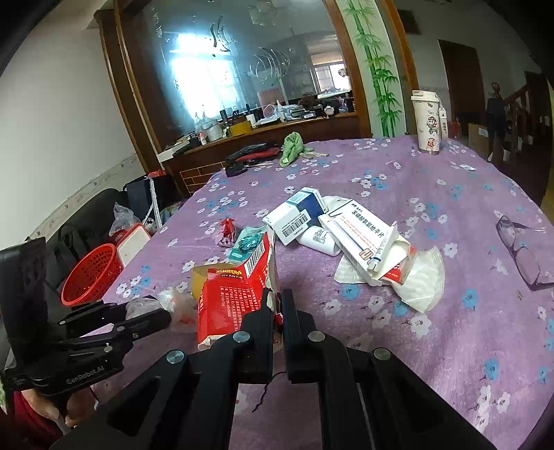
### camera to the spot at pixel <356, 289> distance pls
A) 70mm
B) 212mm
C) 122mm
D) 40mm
B)

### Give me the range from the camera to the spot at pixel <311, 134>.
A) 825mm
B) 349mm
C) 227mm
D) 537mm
A)

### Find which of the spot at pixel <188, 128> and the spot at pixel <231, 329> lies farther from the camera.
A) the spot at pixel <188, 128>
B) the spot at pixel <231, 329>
A)

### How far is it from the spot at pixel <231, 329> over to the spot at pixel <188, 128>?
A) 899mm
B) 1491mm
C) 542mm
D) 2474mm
B)

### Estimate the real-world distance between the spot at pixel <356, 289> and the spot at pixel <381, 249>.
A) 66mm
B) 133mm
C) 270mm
A)

